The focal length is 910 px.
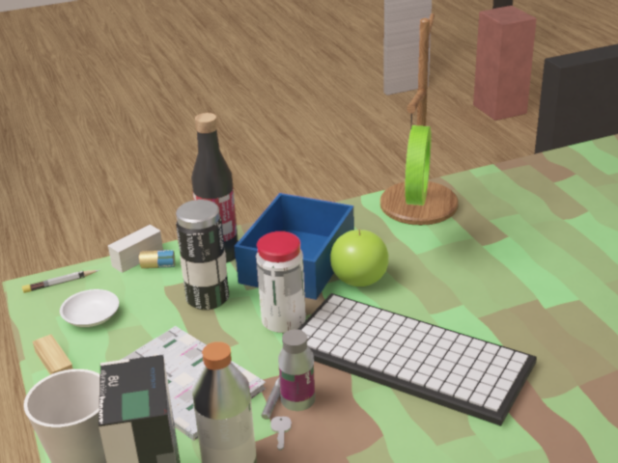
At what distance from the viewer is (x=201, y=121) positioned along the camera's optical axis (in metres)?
1.28

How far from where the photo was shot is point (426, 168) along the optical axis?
135.2 centimetres

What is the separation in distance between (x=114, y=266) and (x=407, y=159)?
0.47 m

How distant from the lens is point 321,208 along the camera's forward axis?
141.0 centimetres

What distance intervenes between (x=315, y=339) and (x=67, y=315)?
1.161 feet

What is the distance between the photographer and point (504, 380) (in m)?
1.12

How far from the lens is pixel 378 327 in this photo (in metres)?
1.22

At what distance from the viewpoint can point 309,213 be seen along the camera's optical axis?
1.42 meters

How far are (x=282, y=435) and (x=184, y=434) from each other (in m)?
0.12

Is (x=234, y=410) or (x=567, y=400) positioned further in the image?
(x=567, y=400)

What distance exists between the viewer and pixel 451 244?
55.41 inches

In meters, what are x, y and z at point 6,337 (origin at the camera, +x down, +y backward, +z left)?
(0.319, -2.759, 0.913)

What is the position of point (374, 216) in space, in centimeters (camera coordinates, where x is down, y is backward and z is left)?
(-2.4, -148.6, -10.7)

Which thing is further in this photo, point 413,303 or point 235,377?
point 413,303

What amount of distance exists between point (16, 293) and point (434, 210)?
2.148 feet

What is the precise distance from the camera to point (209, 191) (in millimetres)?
1316

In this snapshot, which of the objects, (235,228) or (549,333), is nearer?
(549,333)
